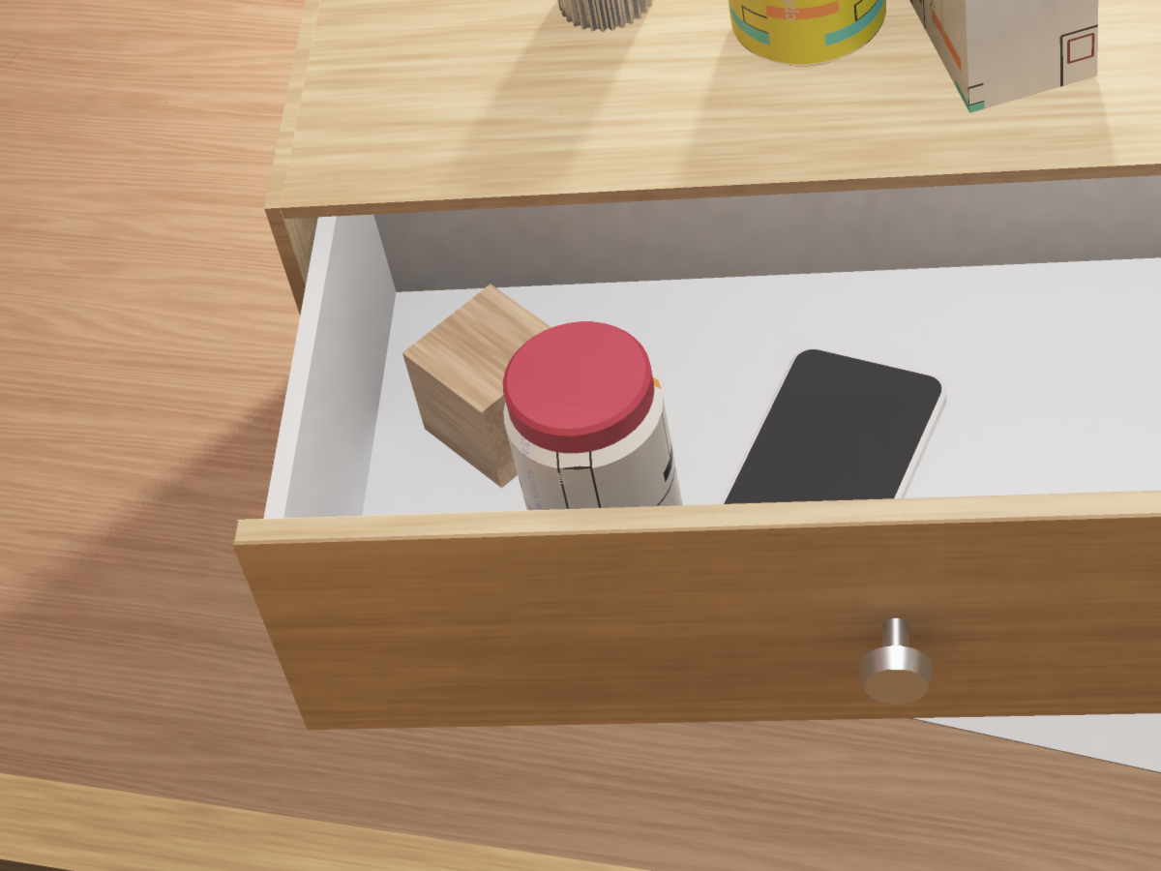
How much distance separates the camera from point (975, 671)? ~40.8 inches
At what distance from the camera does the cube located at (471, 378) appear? ~44.9 inches
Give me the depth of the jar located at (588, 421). ~40.7 inches
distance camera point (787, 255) ~47.8 inches
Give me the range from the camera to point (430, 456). ~46.7 inches
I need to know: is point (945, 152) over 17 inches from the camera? Yes
